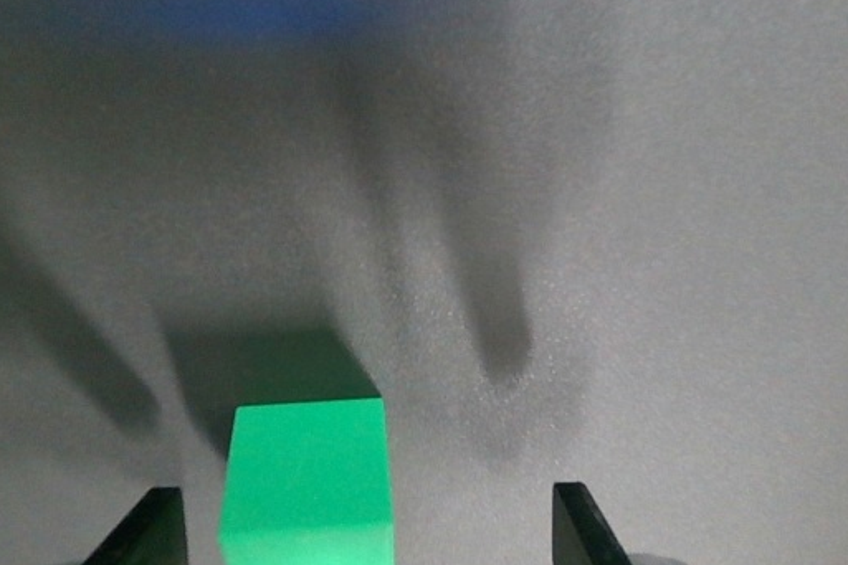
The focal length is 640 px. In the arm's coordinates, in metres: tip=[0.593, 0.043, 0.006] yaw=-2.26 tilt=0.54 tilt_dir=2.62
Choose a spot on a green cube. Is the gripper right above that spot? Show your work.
Green cube: pixel (304, 526)
Where the gripper would land: (371, 528)
Gap right in the image ≈ -0.013 m
Gap up in the image ≈ 0.033 m
Image right, in the arm's axes = (cos(yaw), sin(yaw)) = (cos(-2.26), sin(-2.26)) = (-0.636, -0.772)
Image up, in the arm's axes = (-sin(yaw), cos(yaw)) = (0.772, -0.636)
Move = gap right × image right + gap up × image up = -0.013 × (-0.636, -0.772) + 0.033 × (0.772, -0.636) = (0.034, -0.011) m
Target = tip + move = (0.593, 0.043) + (0.034, -0.011) = (0.627, 0.032) m
Distance to move = √(0.034² + (-0.011)²) = 0.036 m
Lined up (within 0.02 m)? 0.036 ≥ 0.02, so no
